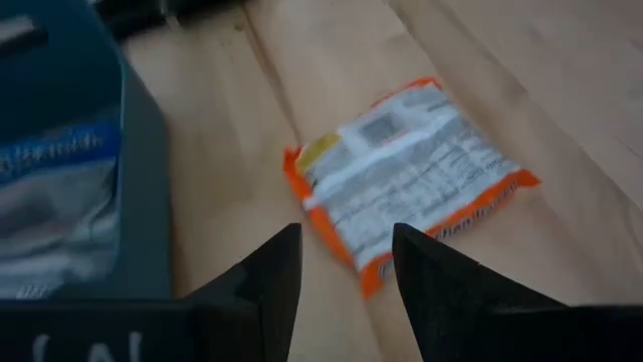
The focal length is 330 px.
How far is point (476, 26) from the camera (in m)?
0.29
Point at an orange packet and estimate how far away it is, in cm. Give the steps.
Pixel: (412, 172)
Endpoints: (316, 231), (472, 126)
Span in the image = √((472 - 316)² + (231 - 126)²) = 188 px
True span ≈ 12.4 cm
Distance = focal length · true span / span in the image = 330 · 12.4 / 188 = 21.8 cm
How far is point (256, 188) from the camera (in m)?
0.26
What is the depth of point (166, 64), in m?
0.34
